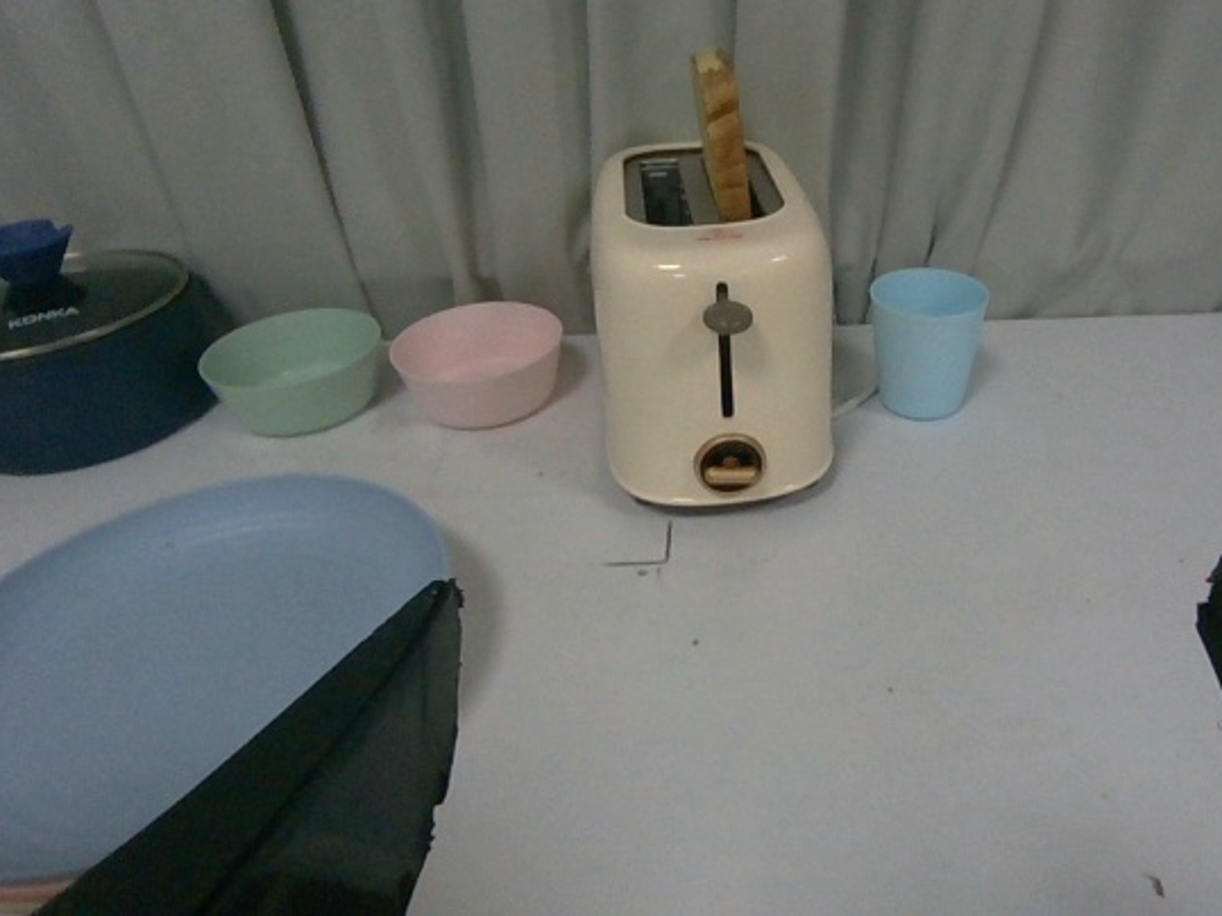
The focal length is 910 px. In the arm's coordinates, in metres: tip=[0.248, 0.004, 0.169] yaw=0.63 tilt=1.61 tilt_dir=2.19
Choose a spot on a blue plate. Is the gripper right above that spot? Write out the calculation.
Blue plate: pixel (200, 647)
Going straight down, the gripper lands: below the image
Gap right in the image: about -0.271 m
Gap up in the image: about 0.251 m
Image right, in the arm's axes = (cos(yaw), sin(yaw)) = (cos(0.63), sin(0.63)) = (0.808, 0.589)
Image up, in the arm's axes = (-sin(yaw), cos(yaw)) = (-0.589, 0.808)
Move = gap right * image right + gap up * image up = -0.271 * (0.808, 0.589) + 0.251 * (-0.589, 0.808) = (-0.367, 0.043) m
Target = tip + move = (0.248, 0.004) + (-0.367, 0.043) = (-0.119, 0.047) m
Length of the move = sqrt((-0.367)^2 + 0.043^2) = 0.370 m
Lined up (within 0.02 m)? 0.370 >= 0.02, so no
